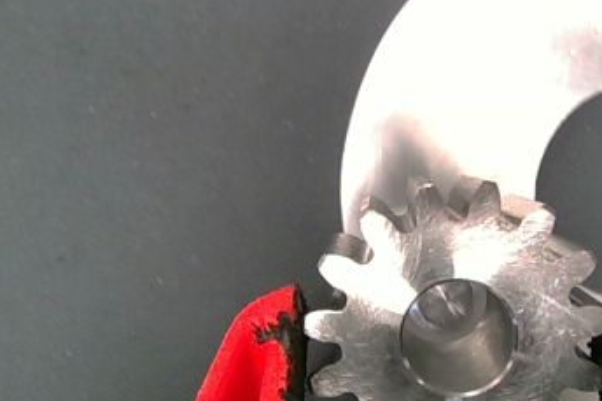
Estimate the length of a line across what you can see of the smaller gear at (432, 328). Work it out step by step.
True span ≈ 3.3 cm
Edges: (335, 310), (584, 358)
Apparent span = √((584 − 335)² + (358 − 310)²) = 254 px
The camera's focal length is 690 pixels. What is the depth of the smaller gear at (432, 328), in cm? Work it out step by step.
Distance from the camera = focal length × true span / apparent span = 690 × 3.3 / 254 = 9.0 cm
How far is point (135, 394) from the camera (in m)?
0.155
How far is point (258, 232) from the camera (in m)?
0.156
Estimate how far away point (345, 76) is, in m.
0.155
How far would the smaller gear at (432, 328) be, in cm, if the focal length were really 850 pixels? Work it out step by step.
Distance from the camera = focal length × true span / apparent span = 850 × 3.3 / 254 = 11.0 cm
